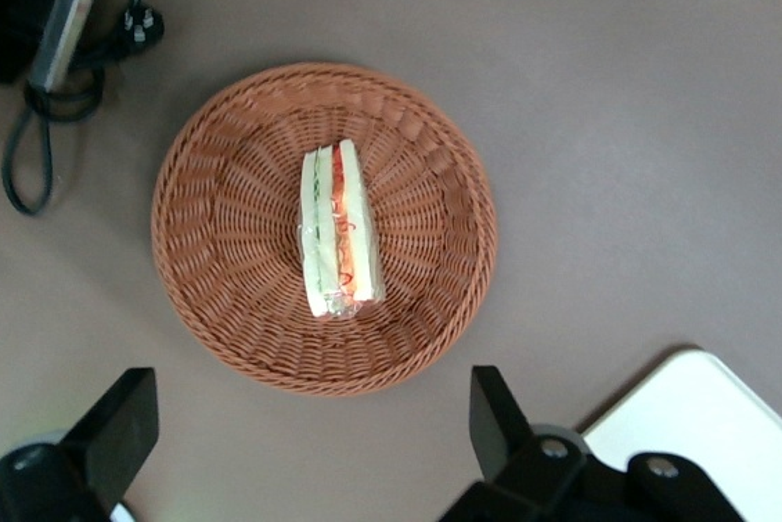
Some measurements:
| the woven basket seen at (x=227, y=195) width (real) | 28.9 cm. |
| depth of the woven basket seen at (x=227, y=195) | 49.0 cm. |
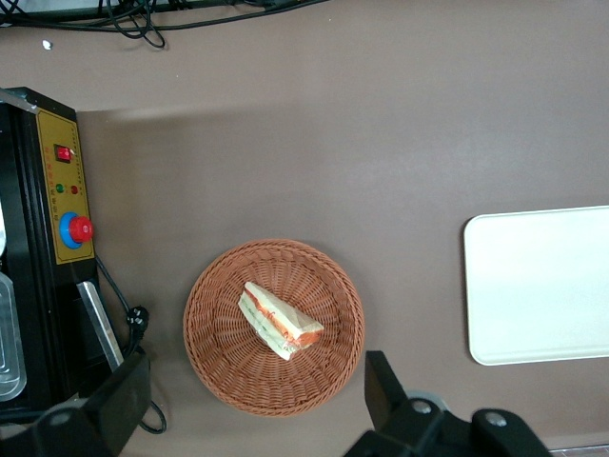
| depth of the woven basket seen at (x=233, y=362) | 63.9 cm. |
